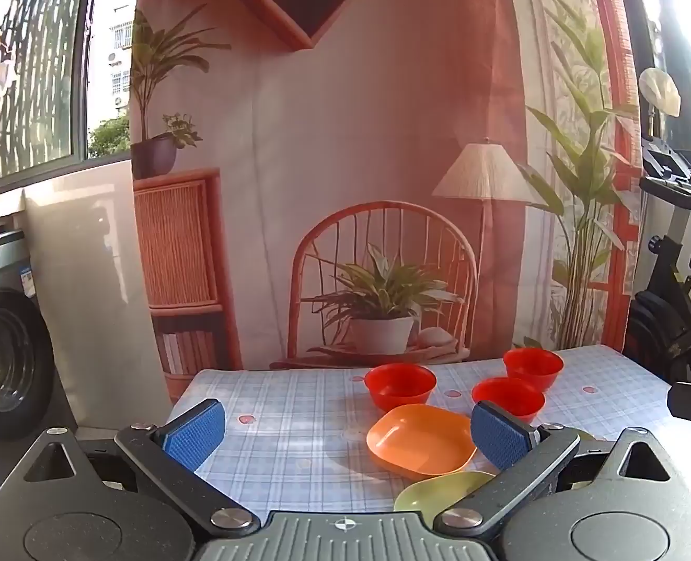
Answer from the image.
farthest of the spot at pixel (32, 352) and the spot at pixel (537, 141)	The spot at pixel (32, 352).
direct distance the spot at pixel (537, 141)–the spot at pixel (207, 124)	670 mm.
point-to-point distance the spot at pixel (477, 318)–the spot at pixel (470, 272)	113 mm.
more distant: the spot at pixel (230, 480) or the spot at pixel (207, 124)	The spot at pixel (207, 124).
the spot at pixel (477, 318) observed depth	845 mm.
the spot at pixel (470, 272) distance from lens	808 mm.
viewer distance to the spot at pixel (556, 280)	824 mm.
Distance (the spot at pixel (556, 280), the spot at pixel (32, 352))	1566 mm.
